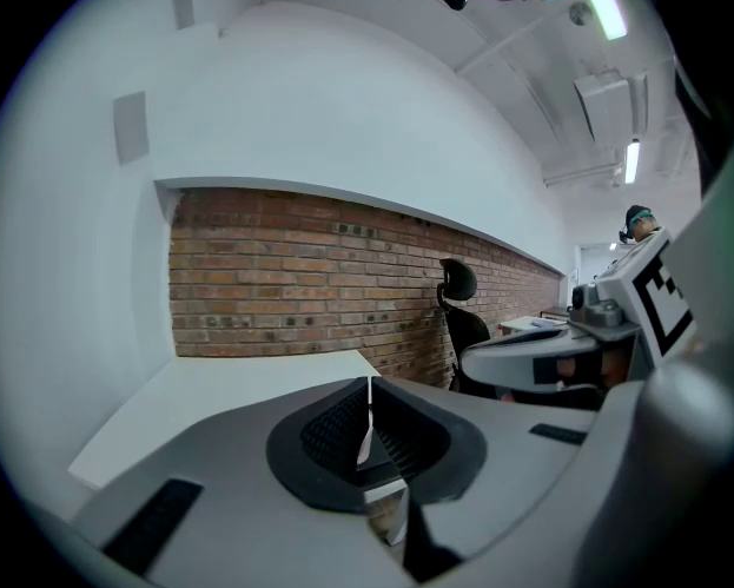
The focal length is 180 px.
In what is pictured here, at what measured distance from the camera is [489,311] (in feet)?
4.312

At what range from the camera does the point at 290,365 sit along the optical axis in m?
0.626

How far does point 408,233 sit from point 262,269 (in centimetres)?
72.6

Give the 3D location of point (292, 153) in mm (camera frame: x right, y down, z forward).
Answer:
(-265, -499, 506)

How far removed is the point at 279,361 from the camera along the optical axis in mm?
650

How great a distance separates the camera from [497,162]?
1103mm

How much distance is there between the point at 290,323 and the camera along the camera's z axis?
0.701m

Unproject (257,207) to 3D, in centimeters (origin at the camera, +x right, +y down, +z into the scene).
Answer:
(-43.9, -34.3, 60.3)

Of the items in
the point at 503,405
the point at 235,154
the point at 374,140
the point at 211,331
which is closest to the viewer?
the point at 503,405

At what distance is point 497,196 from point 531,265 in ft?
4.419

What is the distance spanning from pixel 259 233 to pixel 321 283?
32.2cm

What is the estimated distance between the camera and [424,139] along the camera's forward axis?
2.454 ft

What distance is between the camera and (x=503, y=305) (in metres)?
1.429

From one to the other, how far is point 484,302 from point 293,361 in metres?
1.389

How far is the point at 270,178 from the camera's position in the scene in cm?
49.1

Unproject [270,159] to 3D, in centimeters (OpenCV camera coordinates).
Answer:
(-33.3, -46.1, 47.7)

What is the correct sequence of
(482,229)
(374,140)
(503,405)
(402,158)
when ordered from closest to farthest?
(503,405) < (374,140) < (402,158) < (482,229)

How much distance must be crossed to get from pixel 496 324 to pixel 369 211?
146.7 centimetres

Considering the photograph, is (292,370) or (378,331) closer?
(292,370)

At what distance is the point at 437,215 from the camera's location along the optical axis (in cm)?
81.2

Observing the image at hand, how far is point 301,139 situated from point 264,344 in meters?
0.814

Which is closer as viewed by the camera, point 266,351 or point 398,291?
point 266,351
